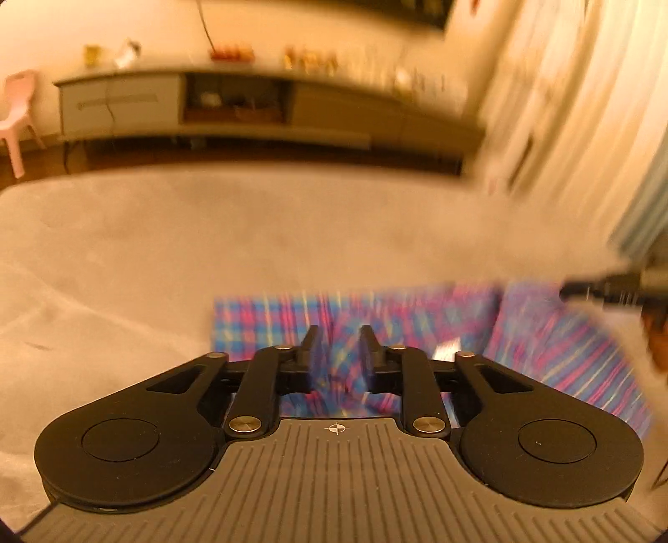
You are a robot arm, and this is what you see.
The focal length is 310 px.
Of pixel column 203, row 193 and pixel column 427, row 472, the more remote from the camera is pixel column 203, row 193.
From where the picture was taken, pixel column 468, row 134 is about 66.1 inches away.
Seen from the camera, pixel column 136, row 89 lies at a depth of 37.9 inches.
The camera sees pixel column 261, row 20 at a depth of 48.0 inches.
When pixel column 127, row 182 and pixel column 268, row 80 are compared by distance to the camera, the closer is pixel column 127, row 182.
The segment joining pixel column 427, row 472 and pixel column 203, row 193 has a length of 14.2 inches.
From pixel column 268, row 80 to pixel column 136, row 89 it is 26.3 inches.
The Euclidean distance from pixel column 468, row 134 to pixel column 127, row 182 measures 72.4 inches.
